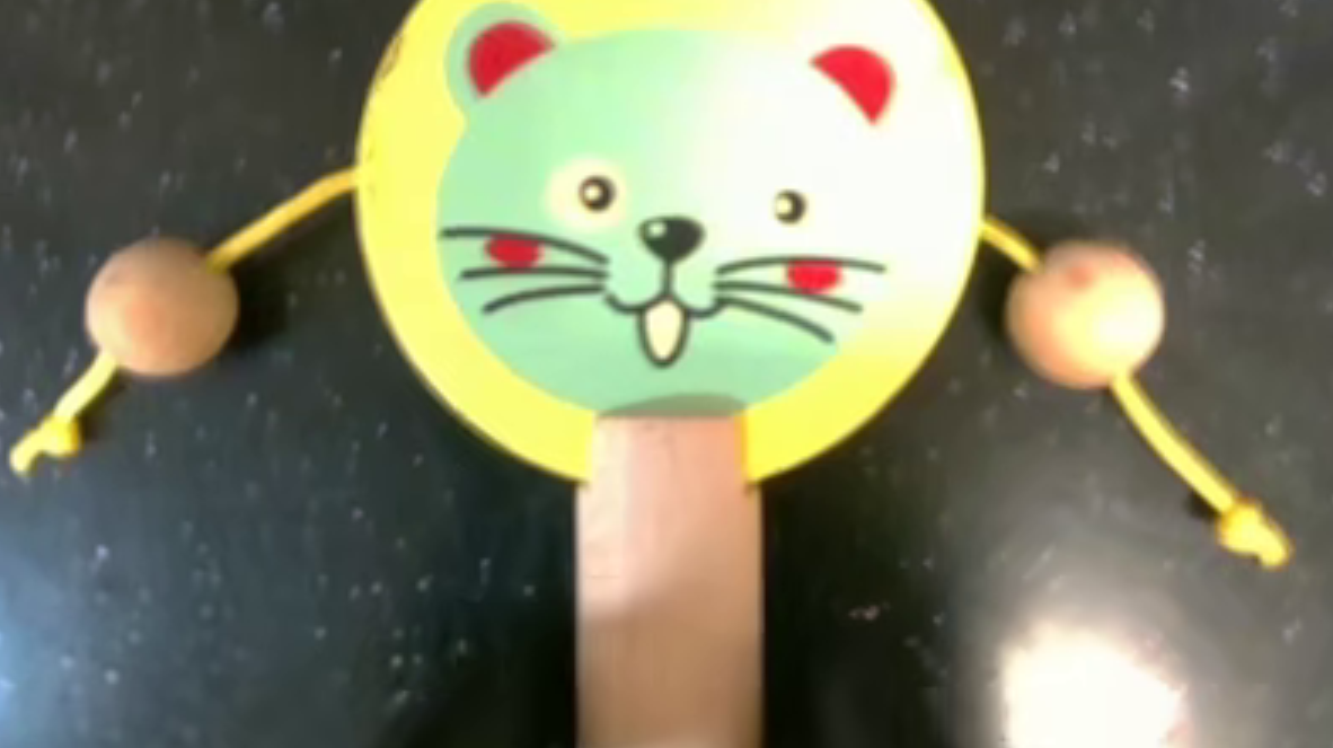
I'm curious how wide the wooden bead at x=157, y=299 is. Use m. Reply in plain English.
That'd be about 0.012 m.

